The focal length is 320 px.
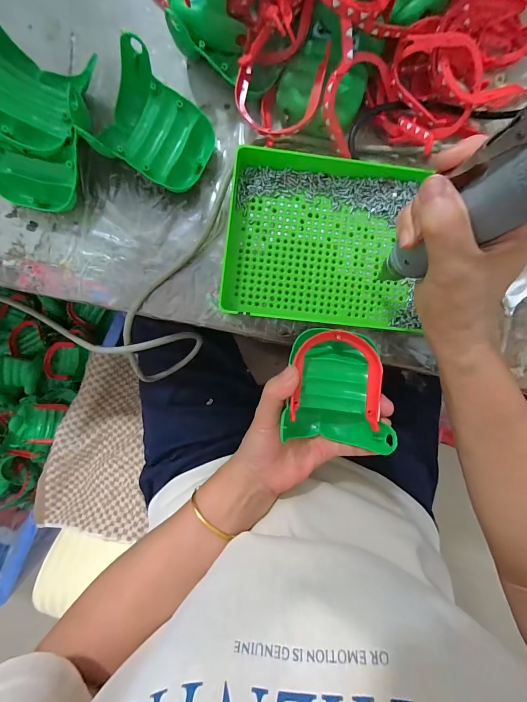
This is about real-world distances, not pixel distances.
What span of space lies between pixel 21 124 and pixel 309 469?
0.385 metres

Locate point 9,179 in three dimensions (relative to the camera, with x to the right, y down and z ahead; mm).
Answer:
(-226, -153, 288)

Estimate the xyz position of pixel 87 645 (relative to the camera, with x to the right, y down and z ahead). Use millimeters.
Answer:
(-139, 233, 257)

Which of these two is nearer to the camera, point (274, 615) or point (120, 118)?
point (274, 615)

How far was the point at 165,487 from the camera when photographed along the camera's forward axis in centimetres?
43.0

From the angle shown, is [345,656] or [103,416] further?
[103,416]

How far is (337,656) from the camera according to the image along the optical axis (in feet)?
0.579

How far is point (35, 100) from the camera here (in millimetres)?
272

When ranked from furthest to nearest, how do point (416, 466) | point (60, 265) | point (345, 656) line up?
point (416, 466) → point (60, 265) → point (345, 656)

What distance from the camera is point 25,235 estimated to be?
0.310m

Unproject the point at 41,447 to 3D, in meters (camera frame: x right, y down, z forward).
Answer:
(-0.473, 0.205, 0.691)

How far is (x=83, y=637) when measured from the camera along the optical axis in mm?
261

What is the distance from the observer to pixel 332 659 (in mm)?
176

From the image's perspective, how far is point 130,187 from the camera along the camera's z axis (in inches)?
12.34

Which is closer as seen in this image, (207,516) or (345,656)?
(345,656)

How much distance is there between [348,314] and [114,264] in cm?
23.4

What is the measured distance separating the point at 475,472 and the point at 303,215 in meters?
0.273

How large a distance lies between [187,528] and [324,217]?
1.048 ft

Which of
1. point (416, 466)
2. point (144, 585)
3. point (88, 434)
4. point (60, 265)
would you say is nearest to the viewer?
point (144, 585)

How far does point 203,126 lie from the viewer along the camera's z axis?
0.300 meters

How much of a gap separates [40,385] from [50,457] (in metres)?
0.173

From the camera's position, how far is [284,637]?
0.607ft

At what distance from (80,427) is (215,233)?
1.511ft
